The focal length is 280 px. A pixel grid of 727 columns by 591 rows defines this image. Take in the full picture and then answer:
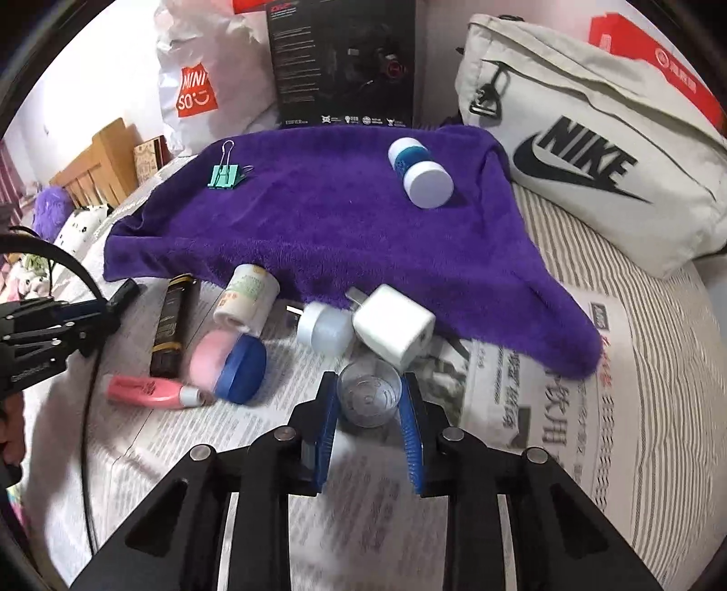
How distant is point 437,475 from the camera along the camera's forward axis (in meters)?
0.07

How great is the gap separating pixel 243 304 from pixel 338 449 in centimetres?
8.3

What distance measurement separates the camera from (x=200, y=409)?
121 mm

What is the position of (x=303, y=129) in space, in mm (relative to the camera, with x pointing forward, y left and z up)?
(263, 74, 203)

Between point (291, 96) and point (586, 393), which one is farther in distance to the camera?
point (291, 96)

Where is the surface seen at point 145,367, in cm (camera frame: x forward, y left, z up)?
(13.5, 14.4, -3.7)

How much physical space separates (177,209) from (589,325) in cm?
35.8

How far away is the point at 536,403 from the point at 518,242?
8.7 cm

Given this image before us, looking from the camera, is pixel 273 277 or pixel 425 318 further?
pixel 273 277

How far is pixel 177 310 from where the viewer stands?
150 millimetres

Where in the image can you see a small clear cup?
(369, 399)

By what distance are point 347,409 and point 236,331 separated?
0.222 feet

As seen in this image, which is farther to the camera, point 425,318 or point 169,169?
point 169,169

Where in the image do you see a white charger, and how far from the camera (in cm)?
[393, 325], 12.0 cm

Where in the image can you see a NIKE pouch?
(586, 150)

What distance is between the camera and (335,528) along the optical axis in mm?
88

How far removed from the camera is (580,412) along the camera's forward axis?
0.355ft

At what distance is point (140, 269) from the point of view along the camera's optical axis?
0.18 metres

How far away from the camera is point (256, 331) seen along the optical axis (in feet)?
0.44

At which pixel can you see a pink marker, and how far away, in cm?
(150,391), 11.3 cm

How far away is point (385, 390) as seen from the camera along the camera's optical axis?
12.3 centimetres
